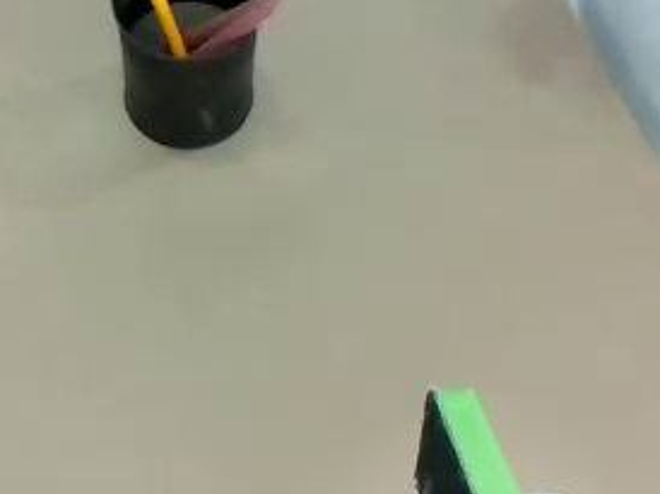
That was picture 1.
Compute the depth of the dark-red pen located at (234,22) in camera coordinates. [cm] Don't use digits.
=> forty-five centimetres
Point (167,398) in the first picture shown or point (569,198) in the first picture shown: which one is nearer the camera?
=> point (167,398) in the first picture shown
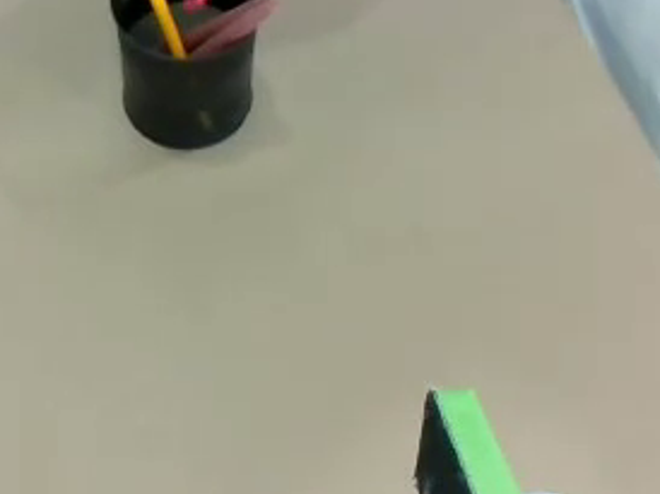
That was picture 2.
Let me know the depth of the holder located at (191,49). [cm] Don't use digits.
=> forty-eight centimetres
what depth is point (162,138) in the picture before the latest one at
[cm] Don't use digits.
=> fifty-two centimetres
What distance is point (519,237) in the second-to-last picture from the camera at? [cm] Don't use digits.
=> fifty-three centimetres
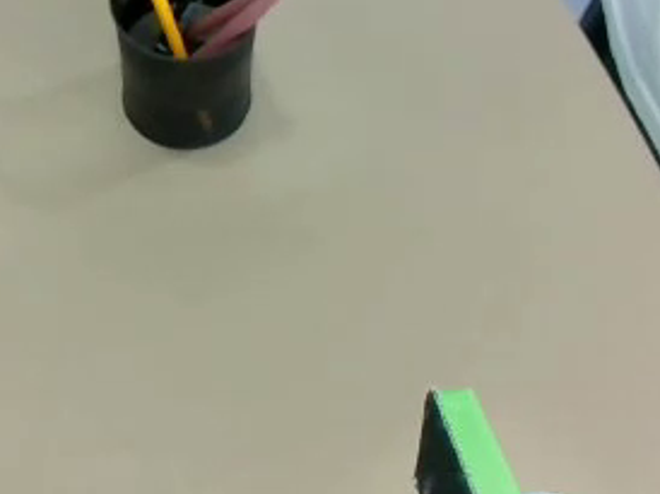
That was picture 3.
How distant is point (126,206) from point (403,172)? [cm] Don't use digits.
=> seventeen centimetres
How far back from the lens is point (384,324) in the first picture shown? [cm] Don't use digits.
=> fifty centimetres
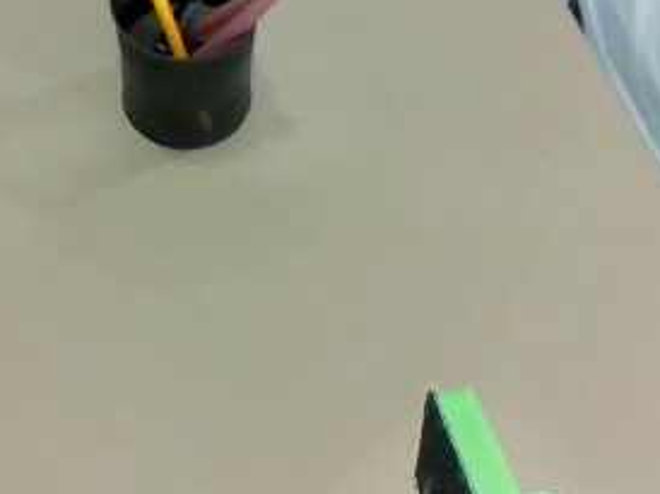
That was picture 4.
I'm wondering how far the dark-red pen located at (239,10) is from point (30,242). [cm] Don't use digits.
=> eighteen centimetres
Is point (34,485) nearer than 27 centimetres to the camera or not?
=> no
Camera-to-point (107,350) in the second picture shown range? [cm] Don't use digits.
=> forty-seven centimetres
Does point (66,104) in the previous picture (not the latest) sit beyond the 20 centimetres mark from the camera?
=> yes
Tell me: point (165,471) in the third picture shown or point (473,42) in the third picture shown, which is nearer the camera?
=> point (165,471) in the third picture shown
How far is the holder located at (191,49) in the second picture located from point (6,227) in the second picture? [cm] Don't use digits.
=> fifteen centimetres
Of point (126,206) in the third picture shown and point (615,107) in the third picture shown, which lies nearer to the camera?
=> point (126,206) in the third picture shown
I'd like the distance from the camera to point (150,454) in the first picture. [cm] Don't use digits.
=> forty-six centimetres
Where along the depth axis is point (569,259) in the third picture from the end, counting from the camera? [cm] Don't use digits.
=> fifty-four centimetres
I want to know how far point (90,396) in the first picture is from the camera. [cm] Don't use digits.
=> forty-six centimetres
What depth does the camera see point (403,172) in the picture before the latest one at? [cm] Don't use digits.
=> fifty-four centimetres
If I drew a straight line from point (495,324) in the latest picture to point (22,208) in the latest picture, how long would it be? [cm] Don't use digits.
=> twenty-nine centimetres
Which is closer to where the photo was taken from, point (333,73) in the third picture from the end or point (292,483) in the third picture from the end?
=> point (292,483) in the third picture from the end
